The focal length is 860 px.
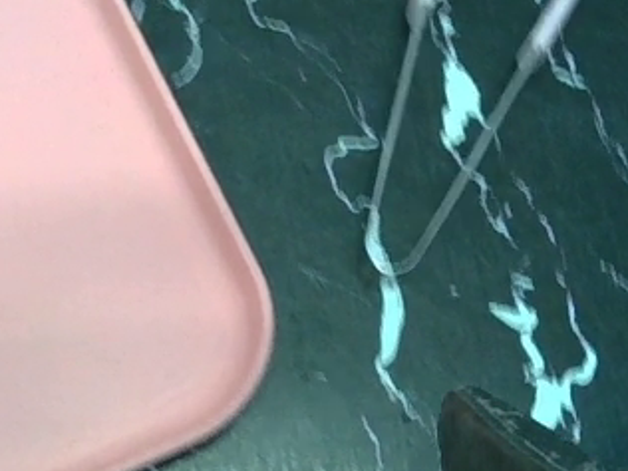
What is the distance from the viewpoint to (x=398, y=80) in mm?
274

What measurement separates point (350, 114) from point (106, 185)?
3.03 inches

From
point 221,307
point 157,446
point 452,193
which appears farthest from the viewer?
point 452,193

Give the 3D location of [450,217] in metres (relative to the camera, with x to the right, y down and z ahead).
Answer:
(0.039, -0.005, 0.258)

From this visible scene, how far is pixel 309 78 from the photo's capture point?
0.269m

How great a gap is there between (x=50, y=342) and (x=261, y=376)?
0.057 m

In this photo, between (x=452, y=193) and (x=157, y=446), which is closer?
(x=157, y=446)

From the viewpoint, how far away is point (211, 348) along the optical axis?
230 millimetres

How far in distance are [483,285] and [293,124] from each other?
2.88 inches

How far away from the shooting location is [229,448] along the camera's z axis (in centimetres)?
22.2

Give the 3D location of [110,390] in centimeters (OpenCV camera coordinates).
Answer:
(-5.4, 4.1, 22.0)

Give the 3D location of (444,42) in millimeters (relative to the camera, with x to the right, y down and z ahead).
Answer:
(40, -60, 281)

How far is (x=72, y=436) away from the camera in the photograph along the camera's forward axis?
214mm

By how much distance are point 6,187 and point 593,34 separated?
0.191 metres

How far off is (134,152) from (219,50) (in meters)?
0.044

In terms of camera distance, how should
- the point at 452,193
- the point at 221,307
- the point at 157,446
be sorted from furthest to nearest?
the point at 452,193
the point at 221,307
the point at 157,446

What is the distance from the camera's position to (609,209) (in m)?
0.267

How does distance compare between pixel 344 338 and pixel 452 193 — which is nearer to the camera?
pixel 344 338

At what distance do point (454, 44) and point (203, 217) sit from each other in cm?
10.1

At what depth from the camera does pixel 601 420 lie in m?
0.241

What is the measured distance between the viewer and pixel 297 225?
0.249 m

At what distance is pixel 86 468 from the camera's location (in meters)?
0.212
